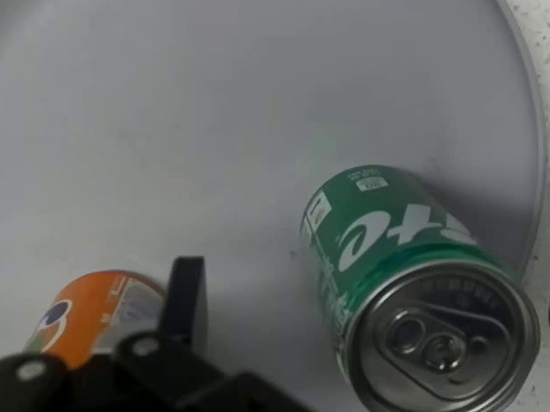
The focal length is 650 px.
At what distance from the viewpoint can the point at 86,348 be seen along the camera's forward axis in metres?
0.210

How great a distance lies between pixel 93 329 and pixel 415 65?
15.8 cm

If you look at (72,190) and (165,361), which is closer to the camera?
(165,361)

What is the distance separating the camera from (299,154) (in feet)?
0.874

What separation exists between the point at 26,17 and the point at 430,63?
0.515 feet

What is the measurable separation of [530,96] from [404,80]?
0.168 feet

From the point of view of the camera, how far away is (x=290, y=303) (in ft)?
0.938

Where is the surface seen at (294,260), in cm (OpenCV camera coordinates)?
(0.8, 2.4, 28.0)

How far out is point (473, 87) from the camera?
0.861ft

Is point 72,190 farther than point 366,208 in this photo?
Yes

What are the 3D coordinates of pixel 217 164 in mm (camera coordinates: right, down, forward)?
(-24, -17, 265)

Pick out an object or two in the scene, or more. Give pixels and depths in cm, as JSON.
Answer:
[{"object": "green can", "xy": [381, 244], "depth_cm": 19.4}, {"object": "grey plate", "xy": [208, 55], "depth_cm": 25.3}, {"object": "orange can", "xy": [93, 315], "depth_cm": 23.6}]

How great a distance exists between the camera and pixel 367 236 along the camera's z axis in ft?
0.667

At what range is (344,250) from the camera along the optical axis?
0.207m

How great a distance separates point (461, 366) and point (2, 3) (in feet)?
0.675

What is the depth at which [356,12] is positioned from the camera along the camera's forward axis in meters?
0.252

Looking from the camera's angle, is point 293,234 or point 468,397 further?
point 293,234

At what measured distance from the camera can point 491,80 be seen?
0.262 metres
